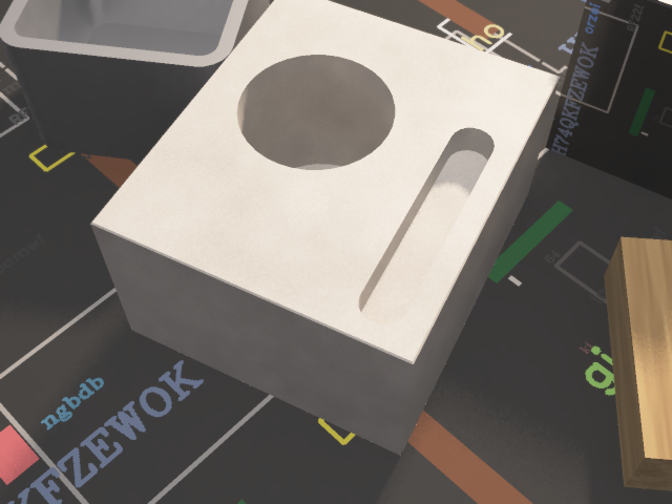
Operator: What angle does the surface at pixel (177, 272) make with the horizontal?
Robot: 90 degrees.
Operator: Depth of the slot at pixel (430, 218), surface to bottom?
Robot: 1.1 cm.
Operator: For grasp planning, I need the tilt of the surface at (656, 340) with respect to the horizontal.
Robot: 0 degrees.
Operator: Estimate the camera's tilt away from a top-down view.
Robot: 35 degrees.
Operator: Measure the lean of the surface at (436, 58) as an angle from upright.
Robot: 90 degrees.
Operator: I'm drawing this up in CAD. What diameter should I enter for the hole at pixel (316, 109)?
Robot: 5.2 cm.
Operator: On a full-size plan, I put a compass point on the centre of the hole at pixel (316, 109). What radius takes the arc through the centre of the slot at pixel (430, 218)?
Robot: 5.7 cm.
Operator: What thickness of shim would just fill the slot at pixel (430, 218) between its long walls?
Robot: 1.4 cm.
